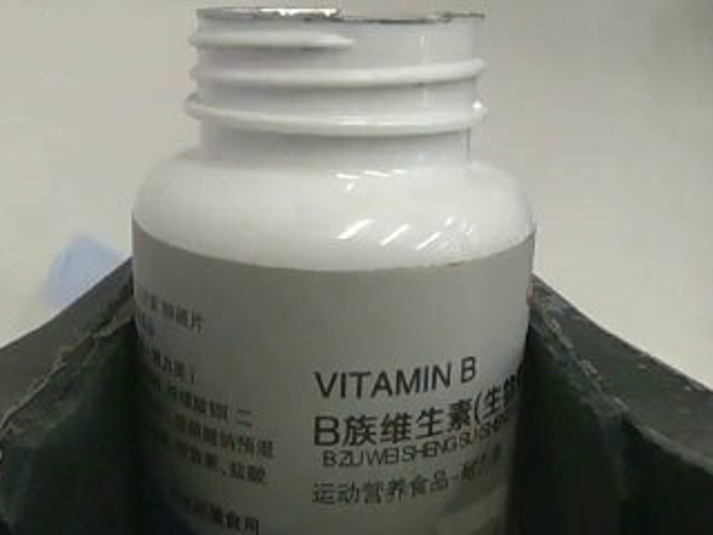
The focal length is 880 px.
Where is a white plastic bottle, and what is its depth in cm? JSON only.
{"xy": [333, 261], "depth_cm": 8.8}
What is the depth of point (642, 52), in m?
0.446
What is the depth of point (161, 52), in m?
0.421
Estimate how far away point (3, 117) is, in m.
0.394
